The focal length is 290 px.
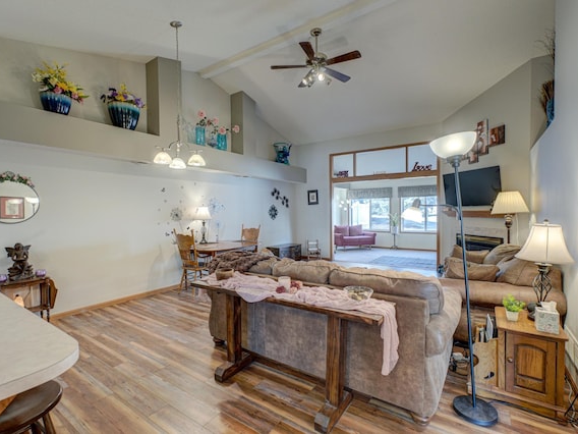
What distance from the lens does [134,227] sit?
477 cm

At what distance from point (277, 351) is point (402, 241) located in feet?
29.4

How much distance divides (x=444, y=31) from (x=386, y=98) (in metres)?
1.68

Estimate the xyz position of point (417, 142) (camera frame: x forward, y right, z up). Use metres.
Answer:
(6.17, 2.78, 1.61)

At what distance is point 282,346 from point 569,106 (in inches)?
119

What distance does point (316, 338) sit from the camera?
7.19 ft

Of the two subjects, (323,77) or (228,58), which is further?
(228,58)

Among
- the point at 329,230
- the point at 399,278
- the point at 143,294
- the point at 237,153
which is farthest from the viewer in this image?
the point at 329,230

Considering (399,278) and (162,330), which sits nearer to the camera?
(399,278)

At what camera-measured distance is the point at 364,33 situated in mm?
4004

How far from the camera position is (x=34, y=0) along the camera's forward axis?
288 centimetres

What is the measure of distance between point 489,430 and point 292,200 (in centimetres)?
673

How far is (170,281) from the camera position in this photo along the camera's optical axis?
523 cm

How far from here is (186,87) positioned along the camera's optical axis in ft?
17.5

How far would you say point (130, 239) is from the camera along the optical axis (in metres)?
4.71

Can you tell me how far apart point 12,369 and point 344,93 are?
5596mm

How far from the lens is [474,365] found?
85.3 inches

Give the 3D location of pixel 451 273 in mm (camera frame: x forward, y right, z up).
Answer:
(3170, 1808, -628)

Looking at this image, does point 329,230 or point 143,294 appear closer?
point 143,294

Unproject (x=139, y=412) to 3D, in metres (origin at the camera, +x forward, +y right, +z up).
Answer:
(2.07, -1.03, -1.36)

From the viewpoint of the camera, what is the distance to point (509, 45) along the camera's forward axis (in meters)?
3.63

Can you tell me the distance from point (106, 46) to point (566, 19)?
5.08 metres

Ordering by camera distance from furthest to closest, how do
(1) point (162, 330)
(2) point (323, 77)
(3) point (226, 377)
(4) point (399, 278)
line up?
(2) point (323, 77)
(1) point (162, 330)
(3) point (226, 377)
(4) point (399, 278)
